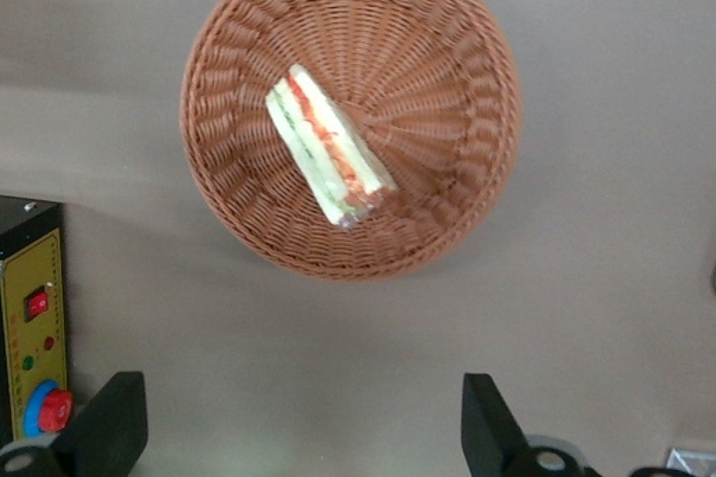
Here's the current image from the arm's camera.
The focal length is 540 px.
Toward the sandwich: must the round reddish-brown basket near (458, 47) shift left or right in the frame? left
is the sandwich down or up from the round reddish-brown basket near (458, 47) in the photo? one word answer down
